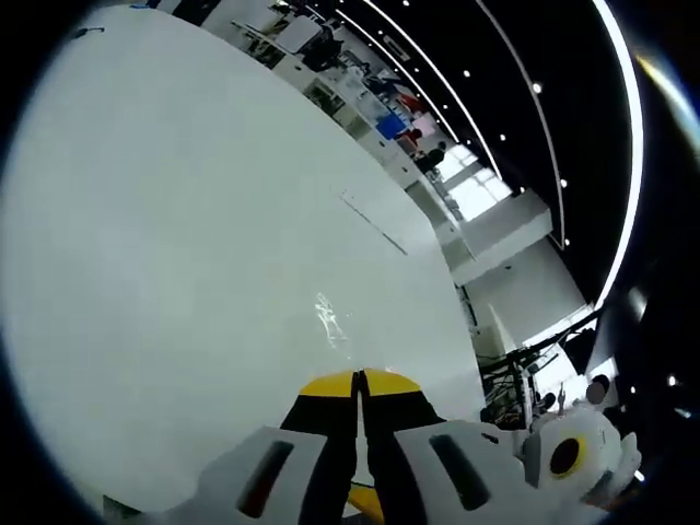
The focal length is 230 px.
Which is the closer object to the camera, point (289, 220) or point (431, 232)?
point (289, 220)

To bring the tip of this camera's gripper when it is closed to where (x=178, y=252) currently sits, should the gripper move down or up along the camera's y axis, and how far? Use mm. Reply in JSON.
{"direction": "up", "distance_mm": 62}

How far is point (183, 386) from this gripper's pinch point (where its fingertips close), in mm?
145

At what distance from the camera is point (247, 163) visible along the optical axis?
12.84 inches

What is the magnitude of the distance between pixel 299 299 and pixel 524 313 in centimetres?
470.4

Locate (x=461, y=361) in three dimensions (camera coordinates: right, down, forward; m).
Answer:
(0.329, 0.305, 0.626)

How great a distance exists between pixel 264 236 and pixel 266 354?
15.3 cm

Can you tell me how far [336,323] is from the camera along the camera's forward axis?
312mm

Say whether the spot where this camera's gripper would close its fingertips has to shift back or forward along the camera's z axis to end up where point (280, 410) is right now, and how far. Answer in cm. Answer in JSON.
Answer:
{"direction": "forward", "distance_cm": 6.0}

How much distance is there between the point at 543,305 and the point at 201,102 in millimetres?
5021

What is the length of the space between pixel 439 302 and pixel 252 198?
0.630 meters

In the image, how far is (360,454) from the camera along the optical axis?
0.211 meters

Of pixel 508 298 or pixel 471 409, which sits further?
pixel 508 298

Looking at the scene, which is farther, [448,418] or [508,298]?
[508,298]

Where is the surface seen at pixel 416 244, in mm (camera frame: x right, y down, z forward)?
(220, -71, 826)

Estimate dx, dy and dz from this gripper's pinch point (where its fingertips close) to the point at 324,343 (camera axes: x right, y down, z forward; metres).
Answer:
(-0.037, 0.049, 0.151)

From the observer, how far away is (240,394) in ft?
0.539

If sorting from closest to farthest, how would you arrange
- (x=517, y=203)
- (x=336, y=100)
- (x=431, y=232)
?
(x=431, y=232) < (x=336, y=100) < (x=517, y=203)

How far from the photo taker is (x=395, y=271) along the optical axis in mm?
556

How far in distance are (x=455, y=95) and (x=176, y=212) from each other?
5782 mm

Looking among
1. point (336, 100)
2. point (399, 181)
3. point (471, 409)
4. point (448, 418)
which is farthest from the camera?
point (336, 100)

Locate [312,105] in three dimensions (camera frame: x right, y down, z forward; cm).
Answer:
(-18.8, -68.2, 81.7)

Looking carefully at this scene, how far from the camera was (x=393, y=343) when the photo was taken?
39.2 cm

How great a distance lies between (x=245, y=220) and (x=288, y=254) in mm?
75

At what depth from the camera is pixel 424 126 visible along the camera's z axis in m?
5.429

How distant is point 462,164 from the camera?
553.9 centimetres

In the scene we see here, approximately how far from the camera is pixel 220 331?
0.182 meters
